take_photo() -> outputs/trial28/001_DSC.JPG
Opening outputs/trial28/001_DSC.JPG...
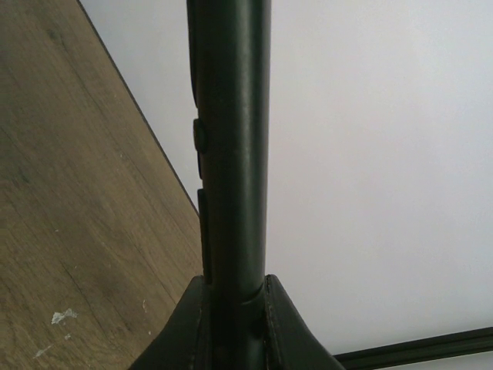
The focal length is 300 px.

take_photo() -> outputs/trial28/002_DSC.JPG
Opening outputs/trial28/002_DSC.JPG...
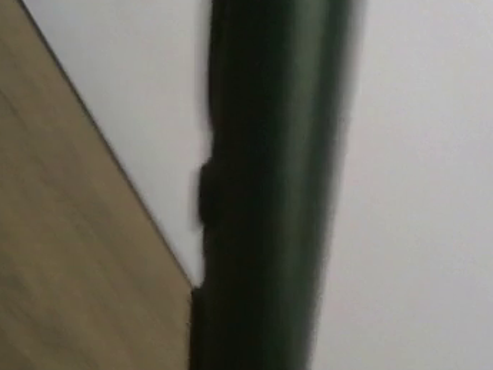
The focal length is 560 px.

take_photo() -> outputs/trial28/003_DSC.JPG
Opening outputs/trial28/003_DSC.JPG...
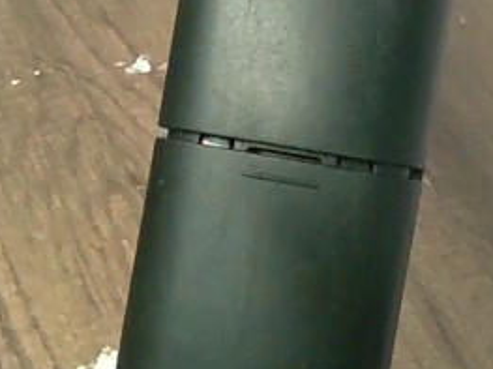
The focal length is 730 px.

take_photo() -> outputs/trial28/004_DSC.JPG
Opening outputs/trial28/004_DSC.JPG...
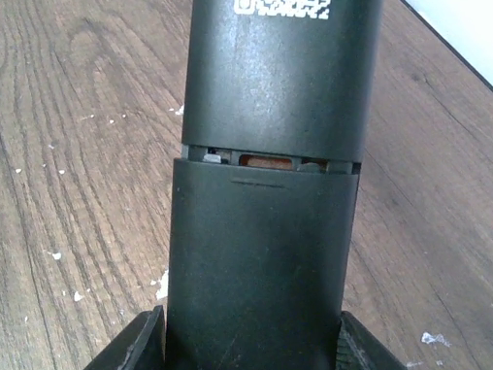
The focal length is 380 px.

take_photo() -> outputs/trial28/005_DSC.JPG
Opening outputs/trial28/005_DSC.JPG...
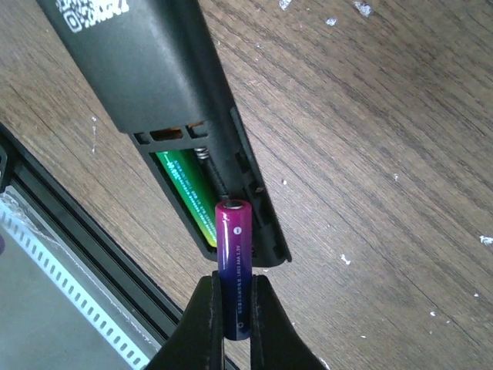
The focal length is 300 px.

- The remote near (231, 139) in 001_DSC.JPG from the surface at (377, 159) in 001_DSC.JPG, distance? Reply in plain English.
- They're about 48.2 centimetres apart.
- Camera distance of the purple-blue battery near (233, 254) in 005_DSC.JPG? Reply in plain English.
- It's 8.3 centimetres away.
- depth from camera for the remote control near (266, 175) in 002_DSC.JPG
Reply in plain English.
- It's 5.8 centimetres away.
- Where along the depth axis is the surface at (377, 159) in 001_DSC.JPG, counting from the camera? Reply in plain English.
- Depth: 48.5 centimetres.
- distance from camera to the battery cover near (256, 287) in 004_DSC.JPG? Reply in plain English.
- Somewhere near 7.7 centimetres.
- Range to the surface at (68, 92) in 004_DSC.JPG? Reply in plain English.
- It's about 33.3 centimetres away.
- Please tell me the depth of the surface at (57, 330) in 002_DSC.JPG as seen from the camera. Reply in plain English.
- 33.3 centimetres.
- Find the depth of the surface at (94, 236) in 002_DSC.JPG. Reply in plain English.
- It's about 41.1 centimetres away.
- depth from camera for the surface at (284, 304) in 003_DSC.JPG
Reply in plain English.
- 10.0 centimetres from the camera.
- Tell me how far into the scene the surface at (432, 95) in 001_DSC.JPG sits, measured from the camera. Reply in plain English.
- Its depth is about 43.5 centimetres.
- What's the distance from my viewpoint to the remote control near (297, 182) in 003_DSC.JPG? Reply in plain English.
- It's 10.1 centimetres away.
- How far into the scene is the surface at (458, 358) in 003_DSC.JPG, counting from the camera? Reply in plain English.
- The depth is 32.4 centimetres.
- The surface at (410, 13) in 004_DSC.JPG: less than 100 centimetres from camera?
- yep
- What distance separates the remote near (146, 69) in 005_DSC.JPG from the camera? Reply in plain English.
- That's 6.7 centimetres.
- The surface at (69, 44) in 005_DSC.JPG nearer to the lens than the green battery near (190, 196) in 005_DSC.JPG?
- yep
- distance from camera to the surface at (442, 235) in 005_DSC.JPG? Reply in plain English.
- The depth is 17.0 centimetres.
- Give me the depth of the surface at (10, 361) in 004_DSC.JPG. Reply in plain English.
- Approximately 21.8 centimetres.
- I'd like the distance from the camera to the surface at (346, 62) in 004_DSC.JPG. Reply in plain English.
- The depth is 7.6 centimetres.
